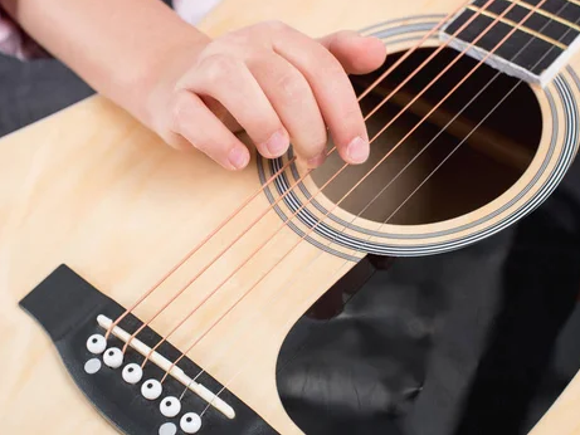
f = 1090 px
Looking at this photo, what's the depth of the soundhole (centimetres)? approximately 51.8 centimeters
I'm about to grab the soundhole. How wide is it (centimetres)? approximately 10.5 centimeters
